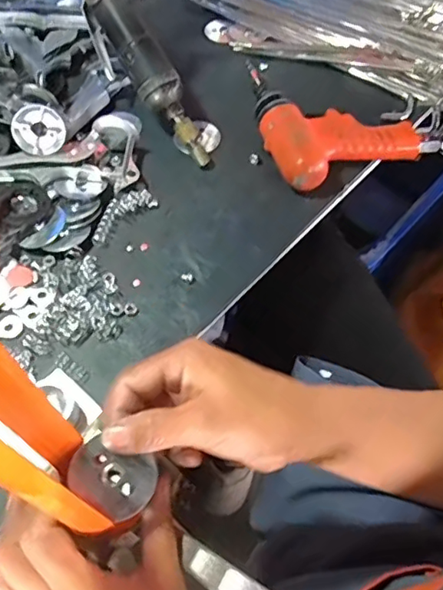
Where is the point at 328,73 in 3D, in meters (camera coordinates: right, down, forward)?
(0.121, -0.252, 0.615)

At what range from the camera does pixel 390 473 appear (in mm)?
343

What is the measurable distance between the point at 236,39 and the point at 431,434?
506mm

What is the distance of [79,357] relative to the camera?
0.424m

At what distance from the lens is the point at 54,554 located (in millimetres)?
285

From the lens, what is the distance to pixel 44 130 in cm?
47.6

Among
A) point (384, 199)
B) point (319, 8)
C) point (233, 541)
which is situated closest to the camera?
point (233, 541)

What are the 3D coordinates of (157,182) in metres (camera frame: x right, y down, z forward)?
(-0.061, -0.106, 0.516)

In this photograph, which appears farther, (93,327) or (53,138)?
(53,138)

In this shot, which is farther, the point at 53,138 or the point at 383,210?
the point at 383,210

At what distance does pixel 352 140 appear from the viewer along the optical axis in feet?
1.688

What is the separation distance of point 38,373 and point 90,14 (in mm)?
334

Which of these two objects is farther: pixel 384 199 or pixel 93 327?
pixel 384 199

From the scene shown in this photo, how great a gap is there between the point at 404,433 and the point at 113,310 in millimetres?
231

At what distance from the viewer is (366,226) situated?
1066 millimetres

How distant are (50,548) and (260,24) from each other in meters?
0.595

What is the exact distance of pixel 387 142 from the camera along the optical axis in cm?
51.7

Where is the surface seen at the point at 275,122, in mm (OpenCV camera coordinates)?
(50, -161, 507)

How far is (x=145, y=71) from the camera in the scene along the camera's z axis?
50.1cm

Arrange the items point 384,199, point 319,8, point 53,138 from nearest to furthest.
point 53,138 → point 319,8 → point 384,199

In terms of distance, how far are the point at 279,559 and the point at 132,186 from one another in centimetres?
34.5

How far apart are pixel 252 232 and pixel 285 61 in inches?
10.01

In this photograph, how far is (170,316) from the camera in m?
0.442
